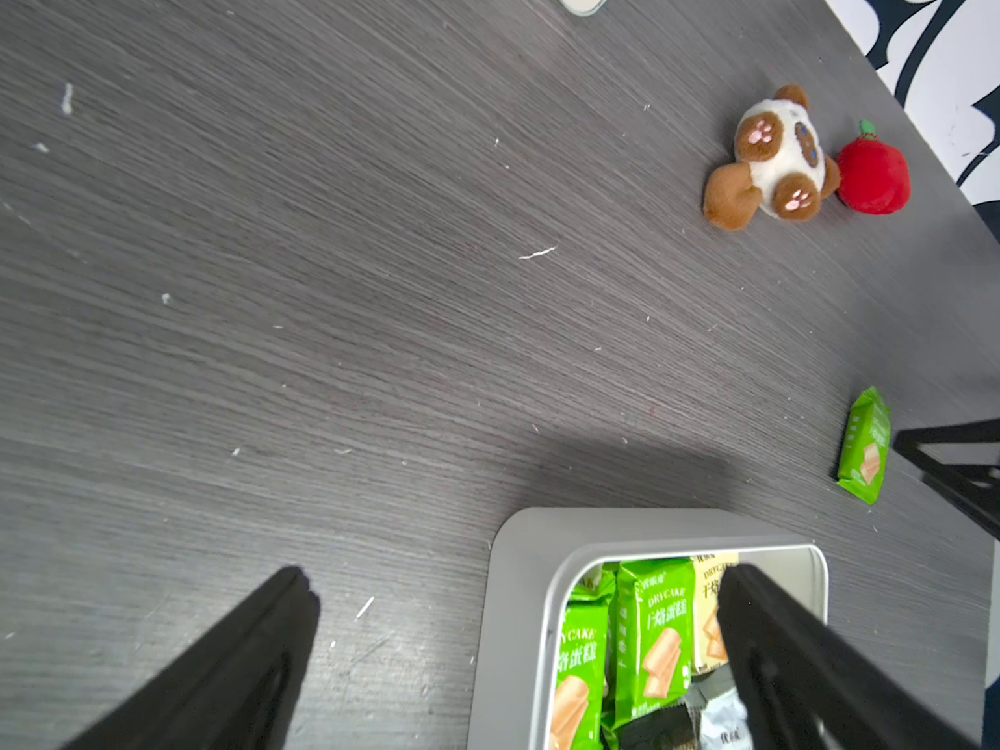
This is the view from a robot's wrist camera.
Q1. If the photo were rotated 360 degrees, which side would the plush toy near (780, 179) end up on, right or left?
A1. Right

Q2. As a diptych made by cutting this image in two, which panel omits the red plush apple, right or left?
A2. Left

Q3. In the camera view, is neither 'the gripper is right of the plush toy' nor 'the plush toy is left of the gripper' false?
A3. No

